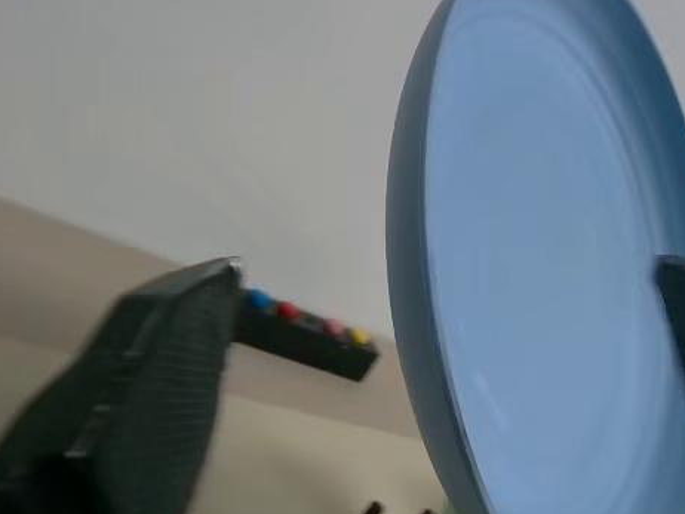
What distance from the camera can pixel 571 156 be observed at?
20.9 centimetres

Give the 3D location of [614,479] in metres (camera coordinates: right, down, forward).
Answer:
(0.094, 0.077, 0.199)

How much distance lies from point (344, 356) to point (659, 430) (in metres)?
0.43

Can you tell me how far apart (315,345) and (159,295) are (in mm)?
531

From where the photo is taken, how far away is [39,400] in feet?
0.22

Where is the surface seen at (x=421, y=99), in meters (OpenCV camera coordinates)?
(0.017, -0.034, 0.125)

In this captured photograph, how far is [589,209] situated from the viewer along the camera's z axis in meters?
0.22

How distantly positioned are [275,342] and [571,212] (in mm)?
418

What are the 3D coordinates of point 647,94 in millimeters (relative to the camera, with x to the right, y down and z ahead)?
(124, -66, 225)

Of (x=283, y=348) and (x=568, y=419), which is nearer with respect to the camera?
(x=568, y=419)

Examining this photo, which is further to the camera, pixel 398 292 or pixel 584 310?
pixel 584 310

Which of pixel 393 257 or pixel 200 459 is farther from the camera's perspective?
pixel 393 257

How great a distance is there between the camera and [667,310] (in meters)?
0.10

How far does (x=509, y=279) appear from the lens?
18.1 cm

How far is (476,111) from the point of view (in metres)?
0.17

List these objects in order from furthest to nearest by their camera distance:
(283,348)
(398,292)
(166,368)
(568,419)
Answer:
(283,348)
(568,419)
(398,292)
(166,368)

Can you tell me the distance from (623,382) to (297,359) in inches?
16.54

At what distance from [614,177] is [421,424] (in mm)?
151

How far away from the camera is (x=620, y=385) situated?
214 millimetres

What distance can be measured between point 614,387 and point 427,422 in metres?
0.12

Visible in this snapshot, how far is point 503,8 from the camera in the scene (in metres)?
0.17

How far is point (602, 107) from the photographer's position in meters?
0.22

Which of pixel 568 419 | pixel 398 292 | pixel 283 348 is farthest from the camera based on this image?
pixel 283 348
